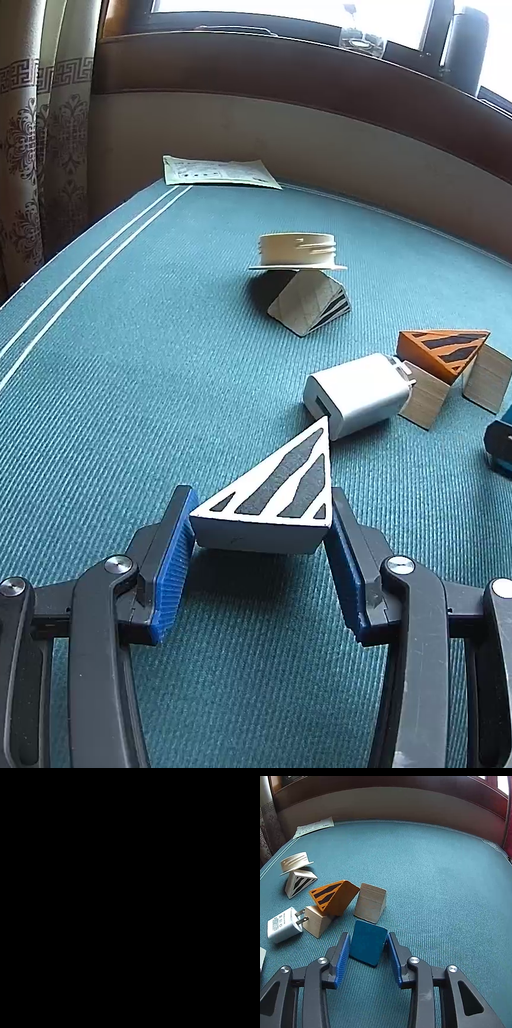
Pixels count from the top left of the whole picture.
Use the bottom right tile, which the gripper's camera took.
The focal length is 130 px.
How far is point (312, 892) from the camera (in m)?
0.140
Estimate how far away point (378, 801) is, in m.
0.364
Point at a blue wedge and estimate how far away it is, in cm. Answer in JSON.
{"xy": [368, 942], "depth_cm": 11.2}
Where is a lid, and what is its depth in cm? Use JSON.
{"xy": [296, 863], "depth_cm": 17.2}
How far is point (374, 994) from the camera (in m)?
0.096
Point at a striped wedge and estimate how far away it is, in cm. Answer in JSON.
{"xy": [335, 899], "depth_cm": 12.7}
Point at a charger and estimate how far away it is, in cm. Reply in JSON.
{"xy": [284, 925], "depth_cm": 11.9}
